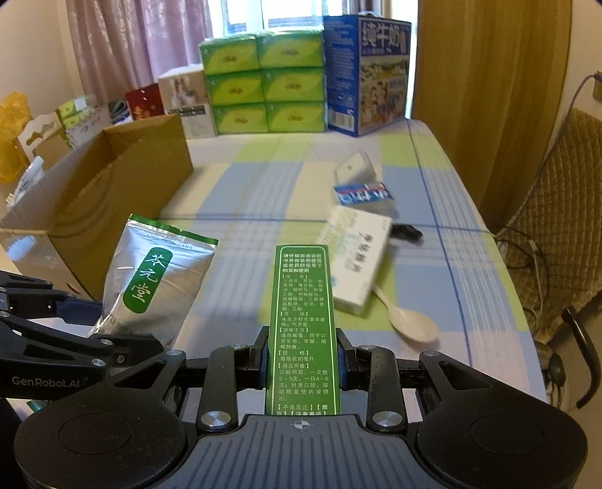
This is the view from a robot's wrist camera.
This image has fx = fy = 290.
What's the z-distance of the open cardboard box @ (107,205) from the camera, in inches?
about 12.7 in
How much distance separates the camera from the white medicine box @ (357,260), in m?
about 0.305 m
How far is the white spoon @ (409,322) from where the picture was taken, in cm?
about 27.3 cm
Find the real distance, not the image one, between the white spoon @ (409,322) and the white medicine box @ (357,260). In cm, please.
about 8.6 cm
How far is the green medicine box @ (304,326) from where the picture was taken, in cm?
about 11.6 cm
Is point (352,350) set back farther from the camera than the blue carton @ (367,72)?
no
